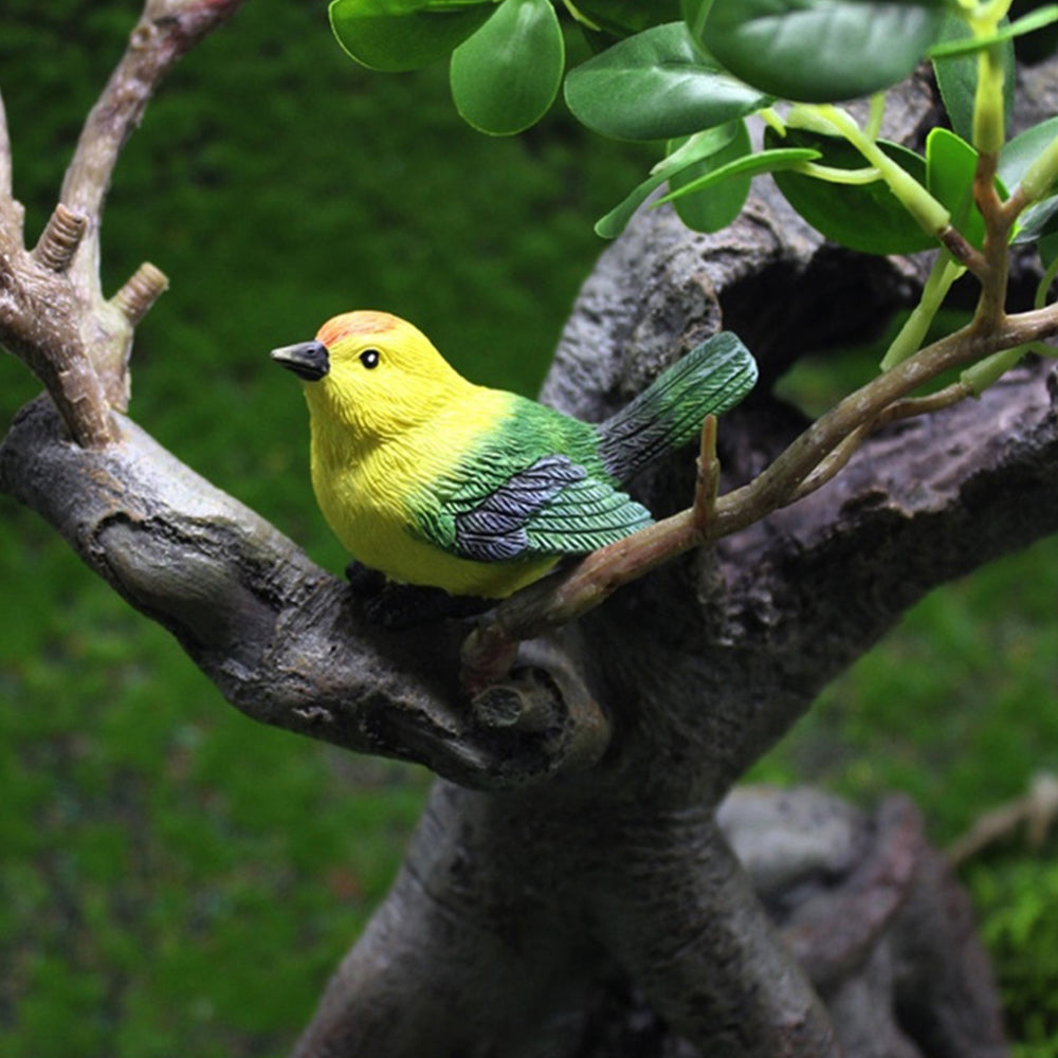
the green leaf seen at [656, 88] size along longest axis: 4 cm
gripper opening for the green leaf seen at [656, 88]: 2 cm
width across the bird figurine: 4 cm
